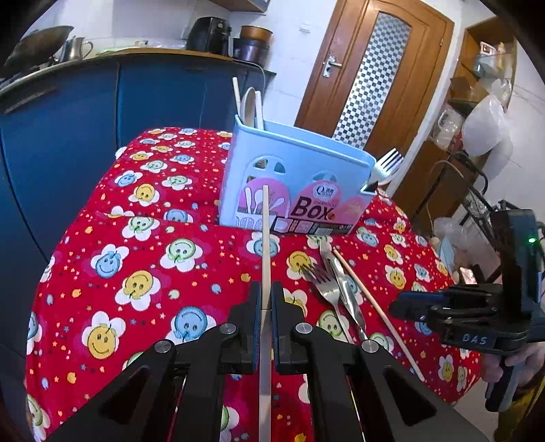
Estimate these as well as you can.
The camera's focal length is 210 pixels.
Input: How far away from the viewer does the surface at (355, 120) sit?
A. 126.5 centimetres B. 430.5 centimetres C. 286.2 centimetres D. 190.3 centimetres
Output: A.
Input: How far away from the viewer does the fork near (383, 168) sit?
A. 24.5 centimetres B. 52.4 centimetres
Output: A.
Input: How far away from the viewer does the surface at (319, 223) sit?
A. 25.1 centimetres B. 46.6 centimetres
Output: A.
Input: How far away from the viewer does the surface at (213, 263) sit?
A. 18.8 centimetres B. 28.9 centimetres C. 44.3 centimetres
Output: A.
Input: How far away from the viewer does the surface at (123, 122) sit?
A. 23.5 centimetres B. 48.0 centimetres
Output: B.
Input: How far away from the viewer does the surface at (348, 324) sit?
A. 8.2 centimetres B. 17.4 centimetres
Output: B.
